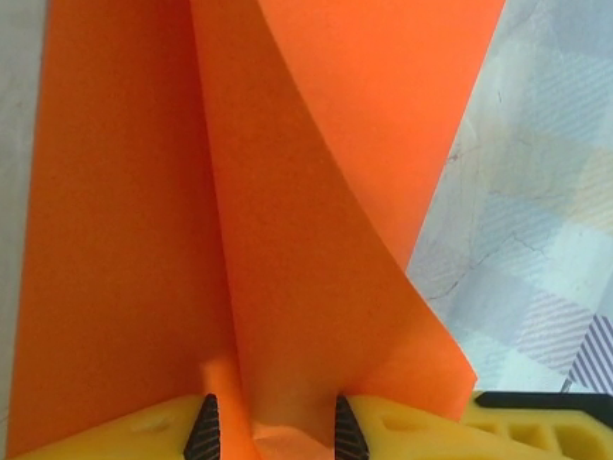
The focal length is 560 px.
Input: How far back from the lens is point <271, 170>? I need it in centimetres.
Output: 7.2
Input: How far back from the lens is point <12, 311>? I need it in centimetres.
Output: 5.9
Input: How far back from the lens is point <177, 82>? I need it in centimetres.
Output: 6.2
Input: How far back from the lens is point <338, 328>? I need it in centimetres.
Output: 8.3
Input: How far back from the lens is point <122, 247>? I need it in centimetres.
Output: 6.6
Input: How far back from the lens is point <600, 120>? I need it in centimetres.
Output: 25.6
